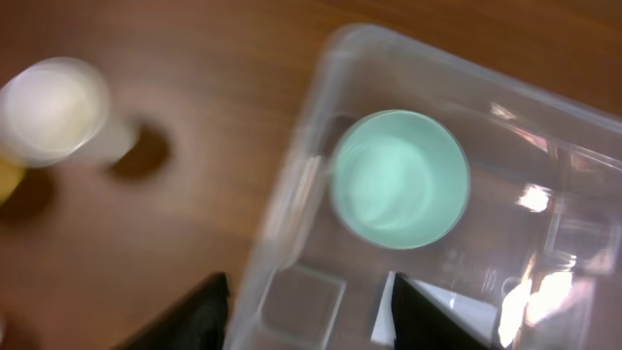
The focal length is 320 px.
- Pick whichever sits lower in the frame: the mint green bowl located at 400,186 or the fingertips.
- The fingertips
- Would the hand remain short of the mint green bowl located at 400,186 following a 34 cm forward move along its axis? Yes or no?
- No
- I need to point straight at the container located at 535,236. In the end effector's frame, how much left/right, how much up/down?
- 24.2 cm to the right, 13.6 cm down
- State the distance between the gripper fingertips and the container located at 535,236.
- 34.5 cm
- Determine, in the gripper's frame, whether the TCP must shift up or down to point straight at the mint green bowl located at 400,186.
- Down
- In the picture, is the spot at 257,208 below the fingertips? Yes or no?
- No
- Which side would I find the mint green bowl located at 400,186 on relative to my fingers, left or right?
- Right
